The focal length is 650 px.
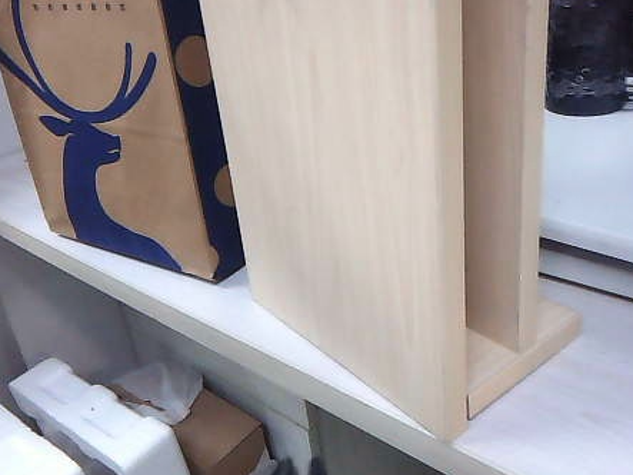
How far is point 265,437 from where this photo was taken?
86.3 centimetres

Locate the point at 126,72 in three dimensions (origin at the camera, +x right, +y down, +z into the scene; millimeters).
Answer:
(-133, -116, 464)

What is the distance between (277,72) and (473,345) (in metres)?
0.187

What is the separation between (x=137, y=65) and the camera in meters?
0.453

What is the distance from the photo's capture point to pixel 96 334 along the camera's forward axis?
1.018 meters

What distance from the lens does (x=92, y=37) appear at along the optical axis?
472 mm

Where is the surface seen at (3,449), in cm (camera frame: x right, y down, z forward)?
(-38.3, 26.0, 84.2)

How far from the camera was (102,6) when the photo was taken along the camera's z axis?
45.1 cm

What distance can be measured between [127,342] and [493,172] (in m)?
0.843

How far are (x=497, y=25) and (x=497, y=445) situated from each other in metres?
0.206

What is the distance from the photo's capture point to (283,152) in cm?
36.9

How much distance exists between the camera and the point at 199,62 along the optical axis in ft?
1.454

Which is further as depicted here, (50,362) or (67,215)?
(50,362)

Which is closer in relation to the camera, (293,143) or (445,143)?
(445,143)

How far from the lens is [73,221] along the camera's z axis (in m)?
0.593

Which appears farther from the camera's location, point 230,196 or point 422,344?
point 230,196

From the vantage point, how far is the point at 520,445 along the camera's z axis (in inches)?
12.77

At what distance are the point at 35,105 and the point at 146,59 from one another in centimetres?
16.2

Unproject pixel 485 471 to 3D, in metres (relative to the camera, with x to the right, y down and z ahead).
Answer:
(0.083, 0.115, 0.320)

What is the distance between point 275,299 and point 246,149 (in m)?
0.104

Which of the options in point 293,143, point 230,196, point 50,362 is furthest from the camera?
point 50,362

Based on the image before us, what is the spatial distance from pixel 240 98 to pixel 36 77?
237 mm

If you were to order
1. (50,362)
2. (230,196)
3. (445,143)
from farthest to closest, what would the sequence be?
(50,362) → (230,196) → (445,143)
